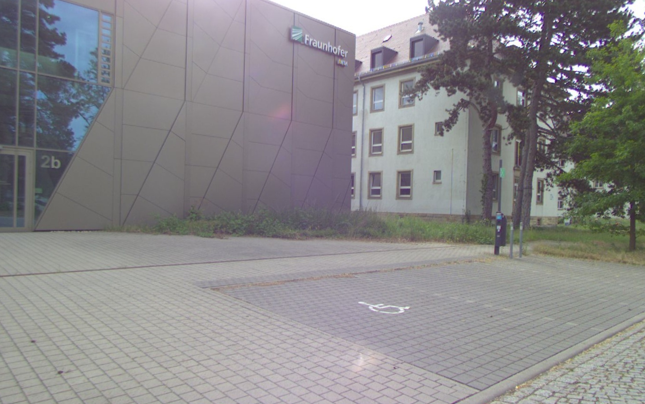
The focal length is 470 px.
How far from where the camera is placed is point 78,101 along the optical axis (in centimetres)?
3637

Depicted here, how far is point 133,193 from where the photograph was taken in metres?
16.7

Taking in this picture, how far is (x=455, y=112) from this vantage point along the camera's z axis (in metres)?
31.9

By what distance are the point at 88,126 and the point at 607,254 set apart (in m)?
17.9

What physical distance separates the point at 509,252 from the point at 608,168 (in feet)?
21.1

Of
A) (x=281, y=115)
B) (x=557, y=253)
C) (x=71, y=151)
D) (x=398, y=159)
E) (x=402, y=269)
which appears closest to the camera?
(x=402, y=269)

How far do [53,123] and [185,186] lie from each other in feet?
76.0

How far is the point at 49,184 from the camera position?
14.8 meters

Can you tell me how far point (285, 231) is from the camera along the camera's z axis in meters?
16.9

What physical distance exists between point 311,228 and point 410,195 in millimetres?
19495

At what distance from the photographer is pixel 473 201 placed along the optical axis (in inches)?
1324

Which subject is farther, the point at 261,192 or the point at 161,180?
the point at 261,192

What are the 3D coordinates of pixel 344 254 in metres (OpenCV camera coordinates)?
(0.59, 1.42, 13.18)

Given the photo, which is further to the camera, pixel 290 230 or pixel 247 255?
pixel 290 230

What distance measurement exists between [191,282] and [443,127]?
26.5 m

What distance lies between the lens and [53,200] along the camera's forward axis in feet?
48.8

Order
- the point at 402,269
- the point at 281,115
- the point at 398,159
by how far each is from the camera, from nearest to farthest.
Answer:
the point at 402,269
the point at 281,115
the point at 398,159

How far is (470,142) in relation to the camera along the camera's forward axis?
3322cm

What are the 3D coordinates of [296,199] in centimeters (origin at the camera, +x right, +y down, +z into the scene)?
(-124, -13, 2222)

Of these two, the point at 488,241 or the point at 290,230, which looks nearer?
the point at 290,230

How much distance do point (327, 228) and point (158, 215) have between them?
21.3ft

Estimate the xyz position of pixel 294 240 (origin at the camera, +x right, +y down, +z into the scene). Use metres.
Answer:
(-0.98, 1.27, 16.15)

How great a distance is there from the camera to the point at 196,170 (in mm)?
18513
